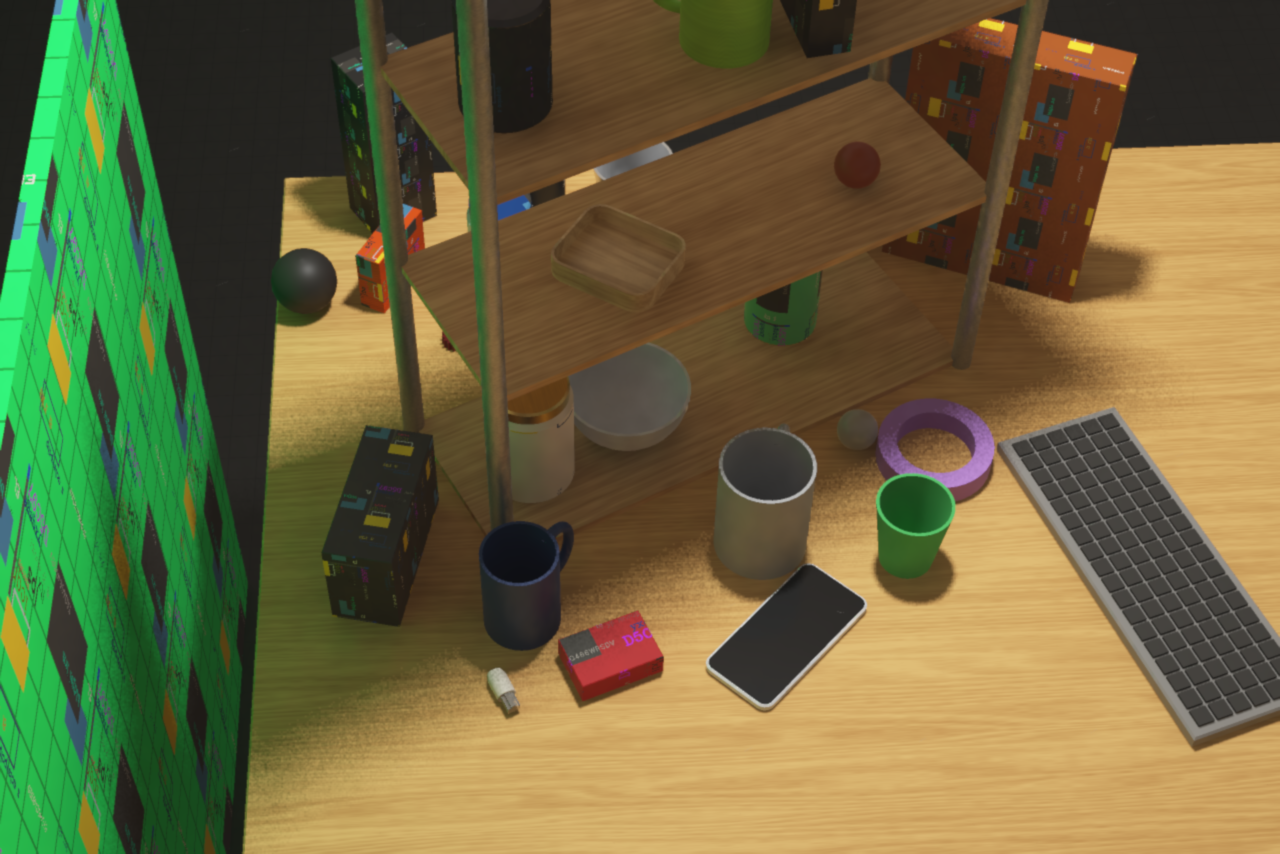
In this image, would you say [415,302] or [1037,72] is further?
[415,302]

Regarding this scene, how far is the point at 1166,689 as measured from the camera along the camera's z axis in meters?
1.768

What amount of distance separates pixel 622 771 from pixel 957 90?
28.79 inches

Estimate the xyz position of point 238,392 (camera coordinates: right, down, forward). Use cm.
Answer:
(-59.8, -5.1, 299.1)

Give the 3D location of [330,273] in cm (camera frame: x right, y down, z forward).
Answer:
(-31.3, -15.5, 202.8)

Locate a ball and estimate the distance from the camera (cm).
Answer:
[857,429], 192.7 cm

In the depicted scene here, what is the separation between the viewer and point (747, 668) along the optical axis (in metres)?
1.781

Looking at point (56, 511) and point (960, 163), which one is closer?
point (56, 511)

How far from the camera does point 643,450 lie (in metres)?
1.941

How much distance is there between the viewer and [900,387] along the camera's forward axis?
200.6cm

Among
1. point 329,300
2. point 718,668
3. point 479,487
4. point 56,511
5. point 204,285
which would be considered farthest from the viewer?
point 204,285

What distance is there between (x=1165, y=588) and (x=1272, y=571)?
0.115 meters

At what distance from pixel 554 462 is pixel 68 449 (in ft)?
1.419

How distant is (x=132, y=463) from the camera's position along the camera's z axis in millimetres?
1991

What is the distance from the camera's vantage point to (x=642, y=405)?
6.468 feet

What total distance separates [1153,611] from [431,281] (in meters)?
0.714

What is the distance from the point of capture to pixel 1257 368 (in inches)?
80.06

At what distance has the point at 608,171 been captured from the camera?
2148mm
